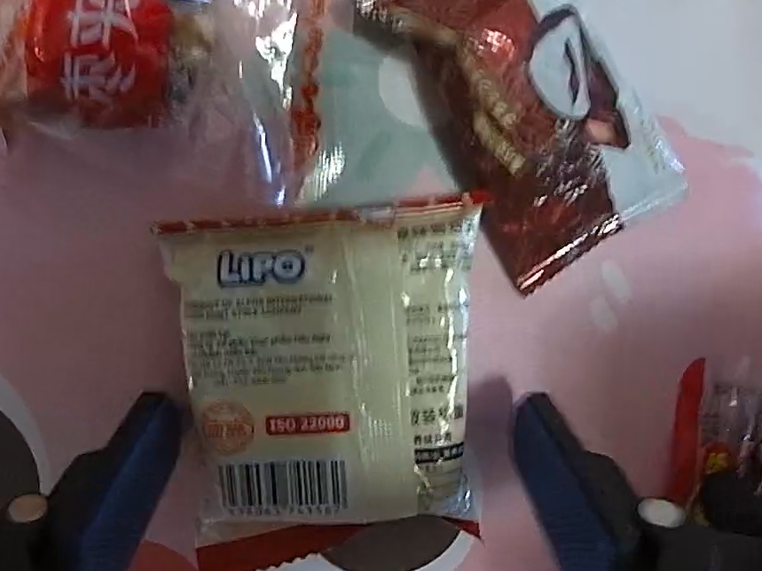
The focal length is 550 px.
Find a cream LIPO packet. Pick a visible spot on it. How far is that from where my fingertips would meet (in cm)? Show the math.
Where the fingertips would meet: pixel (338, 402), depth: about 13.1 cm
Cream LIPO packet: pixel (334, 361), depth: about 9.5 cm
Forward = object depth - fingertip depth = 9.5 - 13.1 = -3.6 cm
Right of the fingertips: about -0.1 cm
Down from the fingertips: about -1.7 cm
Total distance = sqrt(forward^2 + right^2 + down^2) = sqrt((-3.6)^2 + (-0.1)^2 + (-1.7)^2) = 4.0 cm
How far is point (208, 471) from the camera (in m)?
0.098
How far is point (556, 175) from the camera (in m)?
0.089
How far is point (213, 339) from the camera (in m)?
0.095
